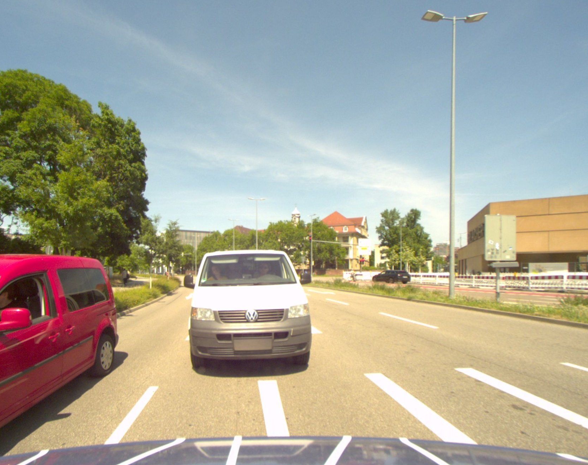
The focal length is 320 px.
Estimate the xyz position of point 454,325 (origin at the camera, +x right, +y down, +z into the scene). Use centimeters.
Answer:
(433, 263, 962)

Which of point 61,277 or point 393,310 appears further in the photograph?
point 393,310

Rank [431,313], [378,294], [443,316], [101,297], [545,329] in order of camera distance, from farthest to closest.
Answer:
[378,294]
[431,313]
[443,316]
[545,329]
[101,297]

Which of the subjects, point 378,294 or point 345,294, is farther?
point 345,294

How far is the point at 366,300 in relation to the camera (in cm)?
1727

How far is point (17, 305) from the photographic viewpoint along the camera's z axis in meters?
3.03

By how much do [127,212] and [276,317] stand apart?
107ft

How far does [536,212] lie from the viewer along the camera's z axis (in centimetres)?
3280

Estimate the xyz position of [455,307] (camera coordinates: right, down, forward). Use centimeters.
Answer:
(574, 284, 1280)

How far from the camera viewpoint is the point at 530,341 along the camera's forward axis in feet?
25.1

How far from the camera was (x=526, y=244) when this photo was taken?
3269 cm

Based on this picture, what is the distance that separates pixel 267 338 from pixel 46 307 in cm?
268

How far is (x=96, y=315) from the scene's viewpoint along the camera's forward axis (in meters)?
4.13

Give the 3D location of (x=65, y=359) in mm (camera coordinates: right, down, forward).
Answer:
(-2647, 1450, 3181)

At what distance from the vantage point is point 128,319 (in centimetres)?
1059

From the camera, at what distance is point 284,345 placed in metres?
4.20

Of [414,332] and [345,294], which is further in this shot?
[345,294]

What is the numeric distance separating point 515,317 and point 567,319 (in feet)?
3.79

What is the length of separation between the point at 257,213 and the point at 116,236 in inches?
870

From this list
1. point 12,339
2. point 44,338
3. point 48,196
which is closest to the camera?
point 12,339

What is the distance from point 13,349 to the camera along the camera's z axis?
2248mm

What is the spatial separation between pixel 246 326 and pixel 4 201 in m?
30.2

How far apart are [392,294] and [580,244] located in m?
23.2
